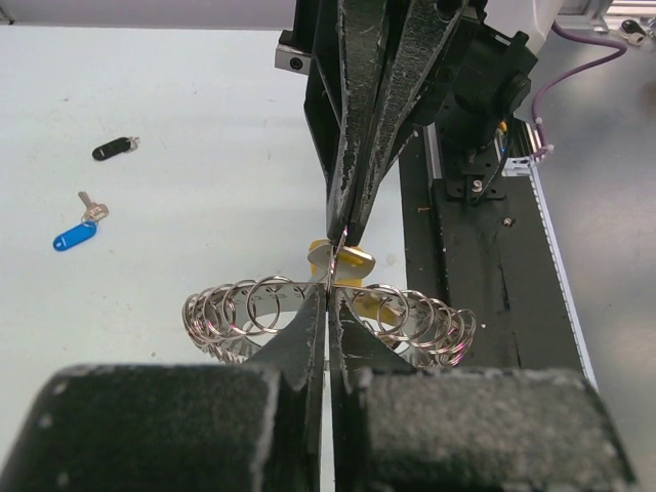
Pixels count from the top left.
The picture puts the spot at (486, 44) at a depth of 38.0 cm.
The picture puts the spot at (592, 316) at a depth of 39.9 cm.
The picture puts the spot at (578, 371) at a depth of 36.9 cm.
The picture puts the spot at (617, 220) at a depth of 45.5 cm.
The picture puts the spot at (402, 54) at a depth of 12.7 cm.
